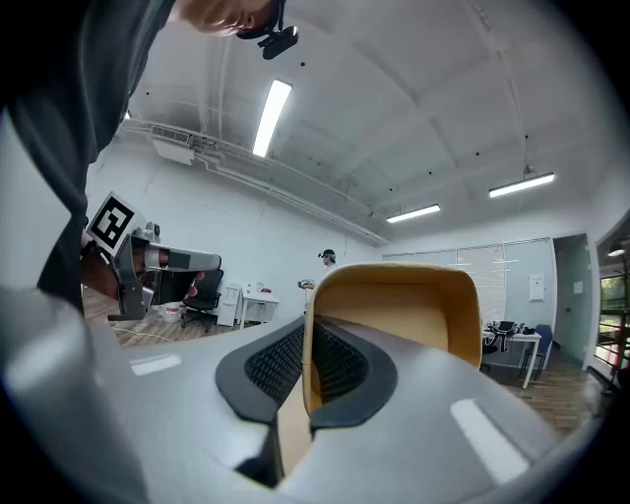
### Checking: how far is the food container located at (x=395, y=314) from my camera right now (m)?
0.12 m

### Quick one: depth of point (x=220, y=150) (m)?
2.34 m

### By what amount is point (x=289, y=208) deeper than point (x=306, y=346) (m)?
3.48 m

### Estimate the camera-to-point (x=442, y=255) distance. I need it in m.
3.09 m

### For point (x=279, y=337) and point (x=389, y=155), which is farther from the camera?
Point (x=389, y=155)

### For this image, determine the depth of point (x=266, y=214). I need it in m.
3.29 m

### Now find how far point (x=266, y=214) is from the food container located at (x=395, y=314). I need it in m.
3.48 m

